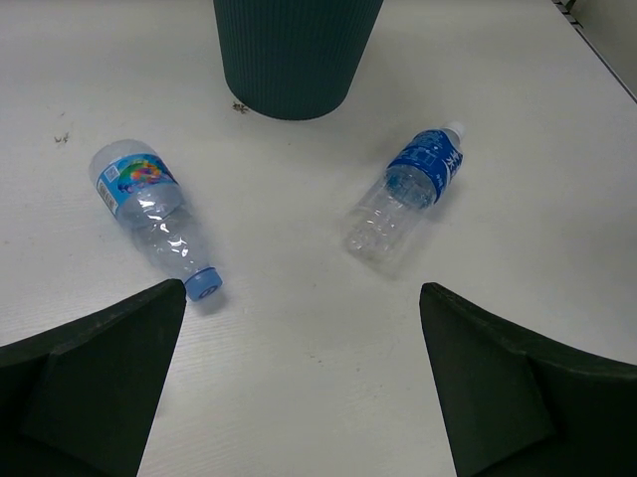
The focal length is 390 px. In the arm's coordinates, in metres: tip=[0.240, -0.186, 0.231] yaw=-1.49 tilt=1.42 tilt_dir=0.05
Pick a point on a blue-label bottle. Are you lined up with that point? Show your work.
Blue-label bottle: at (410, 189)
Going straight down, the gripper lands at: (262, 390)
Offset right in the image ≈ 0.138 m
Offset up in the image ≈ 0.198 m
Image right, in the arm's axes = (cos(yaw), sin(yaw)) = (cos(-1.49), sin(-1.49)) = (0.081, -0.997)
Image up, in the arm's axes = (-sin(yaw), cos(yaw)) = (0.997, 0.081)
Move = offset right × image right + offset up × image up = 0.138 × (0.081, -0.997) + 0.198 × (0.997, 0.081) = (0.209, -0.122) m
Goal = tip + move = (0.240, -0.186) + (0.209, -0.122) = (0.449, -0.308) m
Distance to move = √(0.209² + (-0.122)²) = 0.242 m
Lined up (within 0.02 m)? 0.242 ≥ 0.02, so no
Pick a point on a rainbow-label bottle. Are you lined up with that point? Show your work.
Rainbow-label bottle: at (149, 204)
Going straight down, the gripper lands at: (262, 390)
Offset right in the image ≈ -0.112 m
Offset up in the image ≈ 0.140 m
Image right, in the arm's axes = (cos(yaw), sin(yaw)) = (cos(-1.49), sin(-1.49)) = (0.081, -0.997)
Image up, in the arm's axes = (-sin(yaw), cos(yaw)) = (0.997, 0.081)
Move = offset right × image right + offset up × image up = -0.112 × (0.081, -0.997) + 0.140 × (0.997, 0.081) = (0.131, 0.123) m
Goal = tip + move = (0.240, -0.186) + (0.131, 0.123) = (0.371, -0.063) m
Distance to move = √(0.131² + 0.123²) = 0.180 m
Lined up (within 0.02 m)? 0.180 ≥ 0.02, so no
